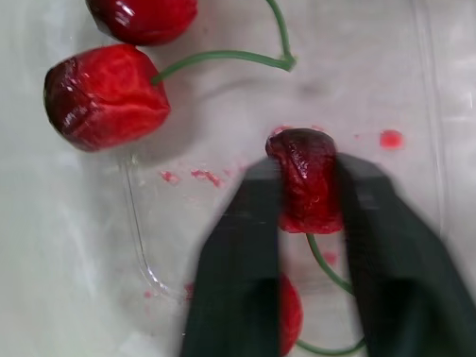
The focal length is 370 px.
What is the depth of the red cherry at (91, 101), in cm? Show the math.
Physical size ≈ 3.0 cm
Edge pixels: (48, 116), (150, 82)
Size in pixels = √((150 − 48)² + (116 − 82)²) = 108 px
Depth = focal length × physical size ÷ size in pixels = 370 × 3.0 ÷ 108 = 10.3 cm
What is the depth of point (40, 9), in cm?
12.2
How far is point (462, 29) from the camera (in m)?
0.112
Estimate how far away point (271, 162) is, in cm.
9.9
